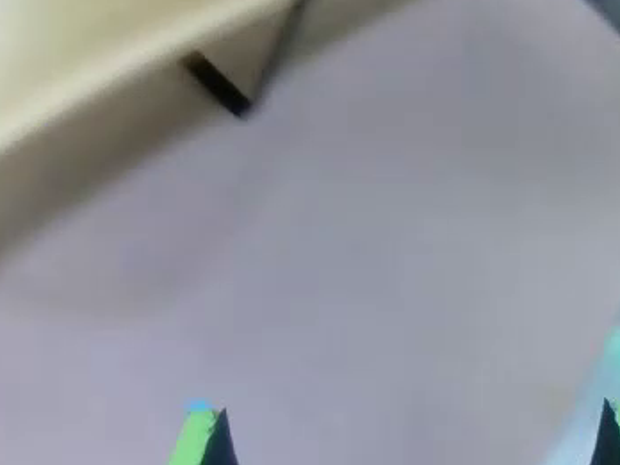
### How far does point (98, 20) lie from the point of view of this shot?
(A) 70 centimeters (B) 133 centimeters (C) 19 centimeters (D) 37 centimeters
(D)

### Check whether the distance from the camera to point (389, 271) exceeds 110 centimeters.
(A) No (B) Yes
(A)

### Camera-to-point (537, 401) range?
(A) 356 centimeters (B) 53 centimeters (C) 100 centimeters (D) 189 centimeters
(B)

